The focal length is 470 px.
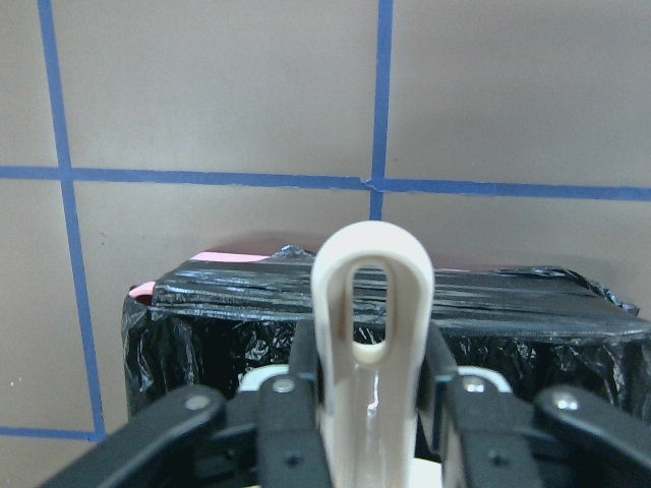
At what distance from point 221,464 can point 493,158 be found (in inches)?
11.87

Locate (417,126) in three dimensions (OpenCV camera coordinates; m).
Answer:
(0.064, -0.084, 0.341)

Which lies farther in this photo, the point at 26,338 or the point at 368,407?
the point at 26,338

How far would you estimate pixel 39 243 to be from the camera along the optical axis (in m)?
0.383

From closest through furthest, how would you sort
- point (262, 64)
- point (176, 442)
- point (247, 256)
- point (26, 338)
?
point (176, 442) < point (262, 64) < point (247, 256) < point (26, 338)

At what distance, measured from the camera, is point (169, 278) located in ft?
0.945

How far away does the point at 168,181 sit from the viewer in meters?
0.363

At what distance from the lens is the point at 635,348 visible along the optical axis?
283 millimetres

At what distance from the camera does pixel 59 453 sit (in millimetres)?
433

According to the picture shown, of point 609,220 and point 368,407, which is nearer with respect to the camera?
point 368,407

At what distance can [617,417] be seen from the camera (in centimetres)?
9.6

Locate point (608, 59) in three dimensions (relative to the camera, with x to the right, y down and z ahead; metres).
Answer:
(0.192, -0.127, 0.323)

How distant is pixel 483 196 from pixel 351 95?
0.403 feet

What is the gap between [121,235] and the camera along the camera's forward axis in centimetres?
37.5

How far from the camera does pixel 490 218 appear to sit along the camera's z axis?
1.162 feet

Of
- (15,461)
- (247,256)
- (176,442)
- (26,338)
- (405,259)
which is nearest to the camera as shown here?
(176,442)

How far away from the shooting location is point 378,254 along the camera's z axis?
0.117 m

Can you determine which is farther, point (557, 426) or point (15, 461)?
point (15, 461)

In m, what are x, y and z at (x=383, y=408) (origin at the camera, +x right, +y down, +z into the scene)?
(0.017, 0.053, 0.149)

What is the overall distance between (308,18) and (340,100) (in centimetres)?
5.9

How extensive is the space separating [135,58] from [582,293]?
1.168 ft

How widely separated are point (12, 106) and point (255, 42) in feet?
0.636

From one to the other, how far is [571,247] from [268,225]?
233 mm
